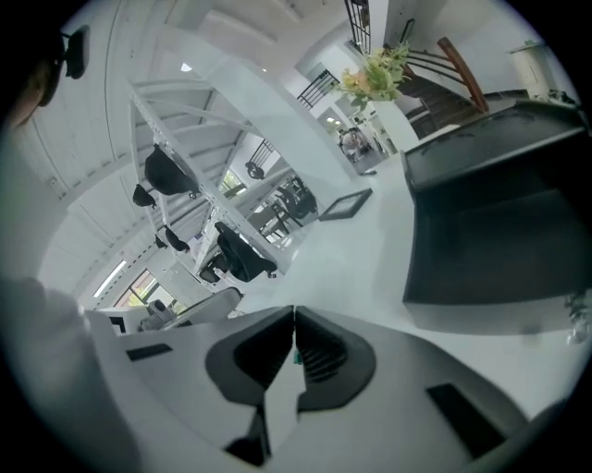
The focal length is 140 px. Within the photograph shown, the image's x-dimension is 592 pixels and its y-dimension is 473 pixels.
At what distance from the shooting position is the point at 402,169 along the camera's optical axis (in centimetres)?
31.6

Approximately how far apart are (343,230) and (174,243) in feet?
3.909

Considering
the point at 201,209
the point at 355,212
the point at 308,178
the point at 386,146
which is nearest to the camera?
the point at 355,212

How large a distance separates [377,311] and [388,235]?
121 mm

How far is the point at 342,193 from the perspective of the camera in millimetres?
549

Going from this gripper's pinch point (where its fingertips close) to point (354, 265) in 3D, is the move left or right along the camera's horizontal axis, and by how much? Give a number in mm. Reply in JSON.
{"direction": "right", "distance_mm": 91}

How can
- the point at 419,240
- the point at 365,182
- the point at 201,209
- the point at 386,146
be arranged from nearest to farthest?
the point at 419,240
the point at 365,182
the point at 201,209
the point at 386,146

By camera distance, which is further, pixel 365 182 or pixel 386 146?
pixel 386 146

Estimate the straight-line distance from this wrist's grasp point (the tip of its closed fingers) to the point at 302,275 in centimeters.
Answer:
17.9

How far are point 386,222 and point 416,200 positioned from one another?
0.376 ft

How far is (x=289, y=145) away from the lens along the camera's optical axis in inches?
24.38

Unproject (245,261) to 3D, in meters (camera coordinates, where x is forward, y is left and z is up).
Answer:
(0.425, 0.169, -0.077)

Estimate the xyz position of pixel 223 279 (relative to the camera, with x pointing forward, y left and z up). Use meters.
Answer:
(1.285, 0.763, -0.422)

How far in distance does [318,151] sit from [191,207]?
1156mm

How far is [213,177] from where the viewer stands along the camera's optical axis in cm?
102.0

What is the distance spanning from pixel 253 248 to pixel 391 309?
41.8cm

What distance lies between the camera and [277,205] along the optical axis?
1.534 metres

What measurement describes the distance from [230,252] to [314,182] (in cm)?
53.3

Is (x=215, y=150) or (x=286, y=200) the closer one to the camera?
(x=215, y=150)

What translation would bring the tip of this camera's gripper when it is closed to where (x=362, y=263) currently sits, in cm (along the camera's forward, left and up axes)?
(8.4, -9.9, 1.5)

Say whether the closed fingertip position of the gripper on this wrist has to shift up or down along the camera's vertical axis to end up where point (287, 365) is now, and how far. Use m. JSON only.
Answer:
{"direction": "down", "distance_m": 0.106}

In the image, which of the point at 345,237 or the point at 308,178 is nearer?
the point at 345,237

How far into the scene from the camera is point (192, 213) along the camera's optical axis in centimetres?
117.5

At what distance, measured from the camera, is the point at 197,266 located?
1154mm

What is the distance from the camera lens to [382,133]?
1745 millimetres

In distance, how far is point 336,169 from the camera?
2.010 ft

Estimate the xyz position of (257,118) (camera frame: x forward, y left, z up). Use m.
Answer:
(0.573, 0.211, 0.616)
